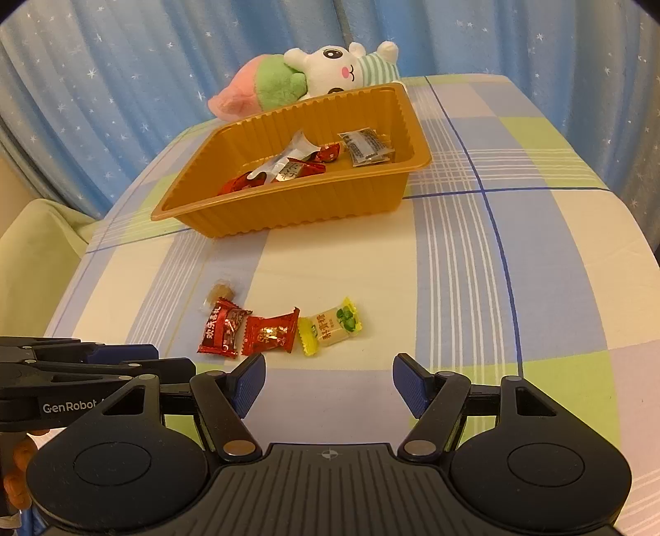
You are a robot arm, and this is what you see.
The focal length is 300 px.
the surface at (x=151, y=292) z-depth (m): 0.320
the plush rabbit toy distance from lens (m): 0.391
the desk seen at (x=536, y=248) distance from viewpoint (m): 0.216
